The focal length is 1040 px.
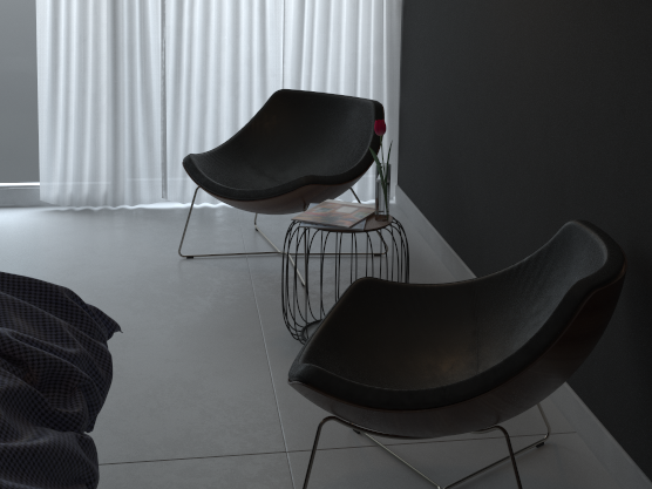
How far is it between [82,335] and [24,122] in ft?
10.6

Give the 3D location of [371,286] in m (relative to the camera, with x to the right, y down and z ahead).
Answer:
(0.13, 0.12, 2.98)

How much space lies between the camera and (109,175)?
5.39 m

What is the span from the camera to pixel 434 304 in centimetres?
296

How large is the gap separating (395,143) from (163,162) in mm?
1222

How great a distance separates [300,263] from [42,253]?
1.13m

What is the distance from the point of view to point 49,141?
5.28 meters

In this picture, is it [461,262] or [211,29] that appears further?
[211,29]

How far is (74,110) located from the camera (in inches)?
208

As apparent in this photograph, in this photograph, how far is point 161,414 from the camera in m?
3.22

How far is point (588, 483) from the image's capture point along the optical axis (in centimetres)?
284

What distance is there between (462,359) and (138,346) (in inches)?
52.8

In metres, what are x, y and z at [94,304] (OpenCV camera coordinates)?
(-0.88, 0.22, 4.10)

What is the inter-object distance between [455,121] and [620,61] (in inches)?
67.1

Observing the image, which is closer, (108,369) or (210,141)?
(108,369)

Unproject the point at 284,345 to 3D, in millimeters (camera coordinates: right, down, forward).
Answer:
(-143, 345, 3727)

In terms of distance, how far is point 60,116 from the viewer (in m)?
5.28

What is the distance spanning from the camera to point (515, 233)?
363cm

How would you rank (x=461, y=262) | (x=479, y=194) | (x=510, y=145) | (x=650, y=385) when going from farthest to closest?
(x=461, y=262) → (x=479, y=194) → (x=510, y=145) → (x=650, y=385)

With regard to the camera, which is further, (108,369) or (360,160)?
(360,160)

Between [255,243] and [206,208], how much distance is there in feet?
2.22

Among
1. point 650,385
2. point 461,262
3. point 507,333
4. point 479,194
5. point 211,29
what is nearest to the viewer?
point 650,385

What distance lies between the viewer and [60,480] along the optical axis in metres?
1.99
